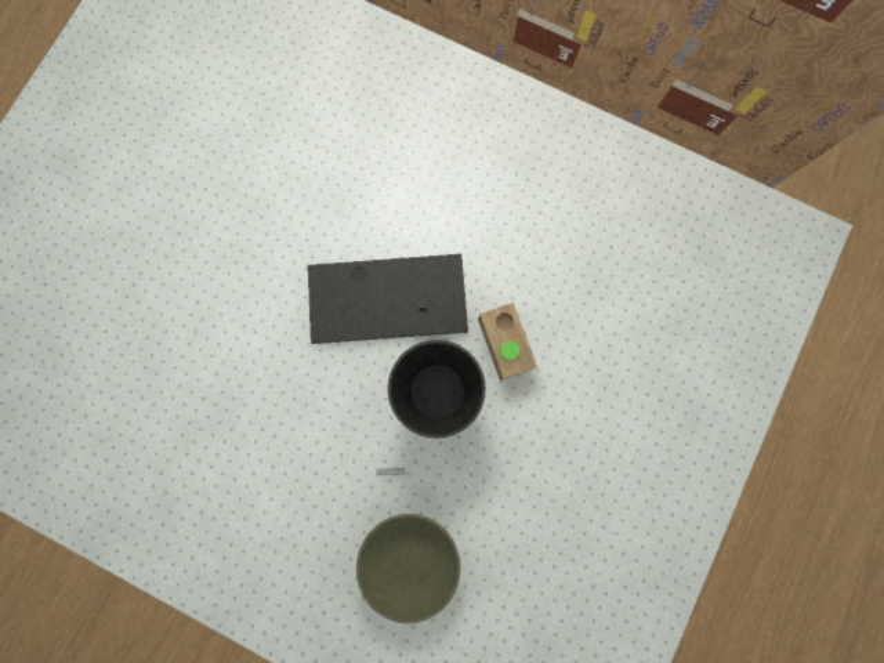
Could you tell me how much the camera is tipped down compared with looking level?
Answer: 82 deg
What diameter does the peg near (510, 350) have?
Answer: 1.9 centimeters
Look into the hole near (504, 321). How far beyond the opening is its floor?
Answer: 1.0 centimeters
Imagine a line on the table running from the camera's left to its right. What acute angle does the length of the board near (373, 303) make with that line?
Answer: 4 deg
